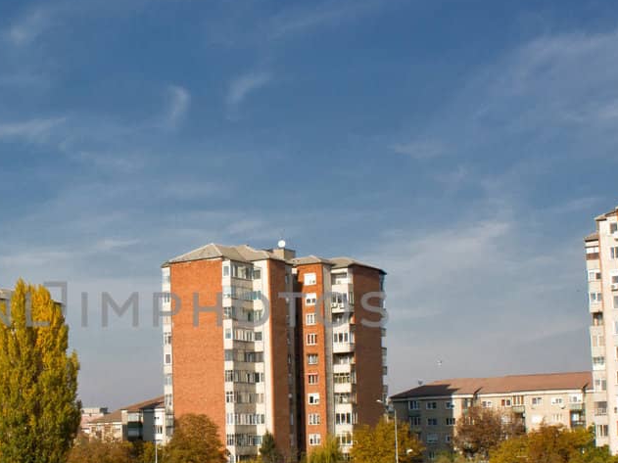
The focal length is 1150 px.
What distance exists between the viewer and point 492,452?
77939 mm

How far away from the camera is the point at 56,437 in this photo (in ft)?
251

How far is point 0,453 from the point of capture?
75.7 m

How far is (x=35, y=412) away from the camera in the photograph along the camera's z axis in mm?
76599

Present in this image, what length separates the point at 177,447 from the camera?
78631mm

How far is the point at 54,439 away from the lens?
7641 cm

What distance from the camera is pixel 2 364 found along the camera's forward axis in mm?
76693

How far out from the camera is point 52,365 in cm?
7787

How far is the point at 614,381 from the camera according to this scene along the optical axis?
75797mm
